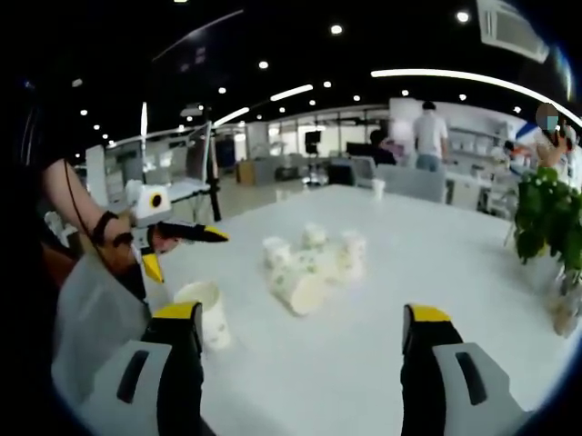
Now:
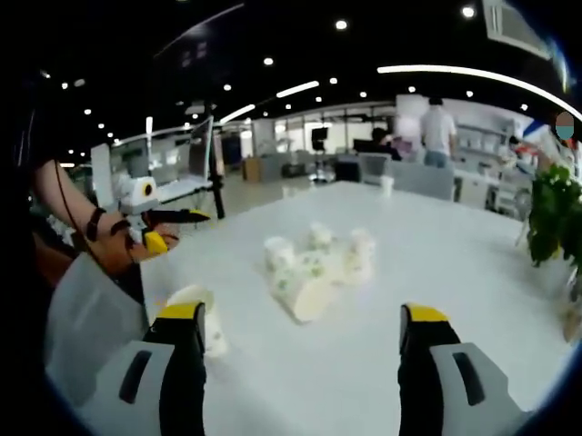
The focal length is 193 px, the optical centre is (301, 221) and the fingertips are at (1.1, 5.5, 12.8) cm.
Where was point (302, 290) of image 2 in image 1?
[298, 286]
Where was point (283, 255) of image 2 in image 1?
[280, 254]
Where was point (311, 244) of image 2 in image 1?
[306, 244]
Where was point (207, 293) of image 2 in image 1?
[212, 287]
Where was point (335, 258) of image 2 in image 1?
[328, 257]
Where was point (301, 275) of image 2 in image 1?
[297, 272]
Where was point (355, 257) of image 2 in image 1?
[346, 256]
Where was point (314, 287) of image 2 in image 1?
[309, 284]
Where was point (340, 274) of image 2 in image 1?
[333, 272]
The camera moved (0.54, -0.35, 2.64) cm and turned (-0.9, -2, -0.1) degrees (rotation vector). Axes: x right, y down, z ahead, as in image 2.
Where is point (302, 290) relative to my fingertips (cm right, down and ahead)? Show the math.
In image 1: (298, 286)
Lens distortion: small
With the camera's turn undone = (298, 286) rotated by (0.9, 2, 0.1) degrees = (305, 283)
Parallax in y = 283 - 290 = -7 px, too small to triangulate
Estimated depth ≈ 25.8 cm
Right of the camera ≈ 0.2 cm
Down from the camera ≈ 9.8 cm
From the fingertips = (right, down, depth) - fingertips = (0.2, 9.8, 25.8) - (1.1, 5.5, 12.8) = (-0.9, 4.3, 13.0) cm
Is that point where the fingertips would close? no
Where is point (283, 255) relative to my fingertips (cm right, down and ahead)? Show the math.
In image 1: (280, 254)
Lens distortion: small
With the camera's turn undone = (280, 254) rotated by (0.9, 2, 0.1) degrees = (287, 251)
Parallax in x = 287 - 283 = 4 px, too small to triangulate
Estimated depth ≈ 32.8 cm
Right of the camera = (x - centre x) · depth / focal length = (283 - 301) · 32.8 / 193 = -3.1 cm
Down from the camera = (y - centre y) · depth / focal length = (255 - 221) · 32.8 / 193 = 5.8 cm
From the fingertips = (right, down, depth) - fingertips = (-3.1, 5.8, 32.8) - (1.1, 5.5, 12.8) = (-4.2, 0.3, 20.0) cm
Is that point where the fingertips would close? no
